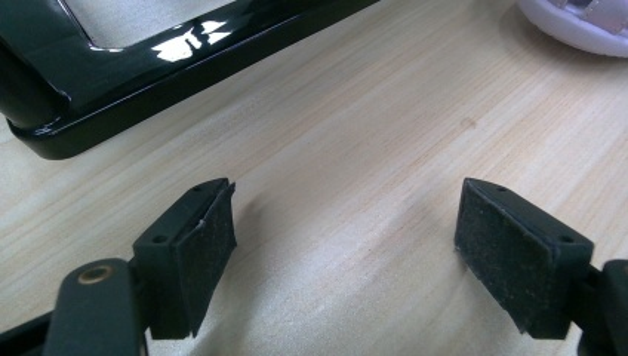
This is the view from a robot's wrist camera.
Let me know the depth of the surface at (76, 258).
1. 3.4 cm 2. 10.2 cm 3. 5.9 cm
2
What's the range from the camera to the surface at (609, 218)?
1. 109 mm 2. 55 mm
1
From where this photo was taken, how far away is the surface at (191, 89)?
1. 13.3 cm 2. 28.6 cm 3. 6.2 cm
1
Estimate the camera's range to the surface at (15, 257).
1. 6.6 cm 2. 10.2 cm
2
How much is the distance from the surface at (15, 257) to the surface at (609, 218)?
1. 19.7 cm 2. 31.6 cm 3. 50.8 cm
1
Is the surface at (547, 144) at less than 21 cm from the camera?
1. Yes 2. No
1
